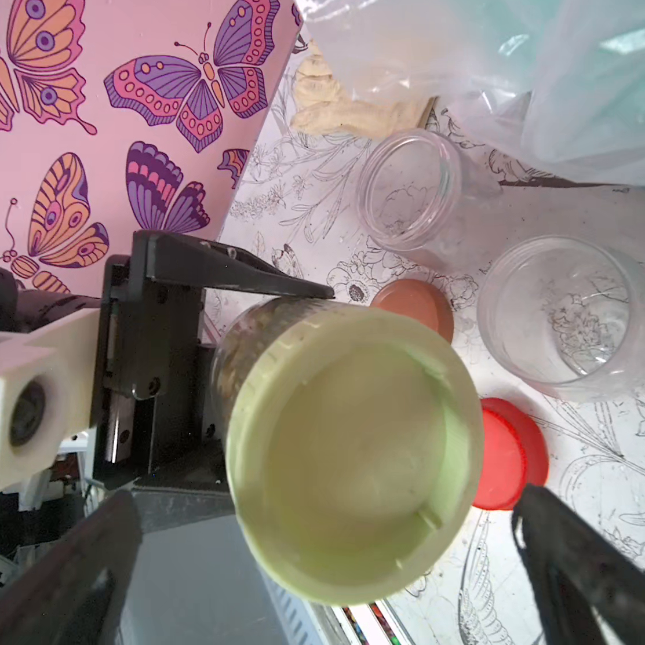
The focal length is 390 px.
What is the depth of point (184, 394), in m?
0.203
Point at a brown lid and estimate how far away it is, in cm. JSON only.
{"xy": [412, 298], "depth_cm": 35.3}
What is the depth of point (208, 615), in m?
0.510
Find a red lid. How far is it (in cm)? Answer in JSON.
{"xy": [516, 458], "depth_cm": 25.8}
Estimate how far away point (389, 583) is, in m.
0.119
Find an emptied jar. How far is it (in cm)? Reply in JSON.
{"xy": [427, 201], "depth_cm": 25.8}
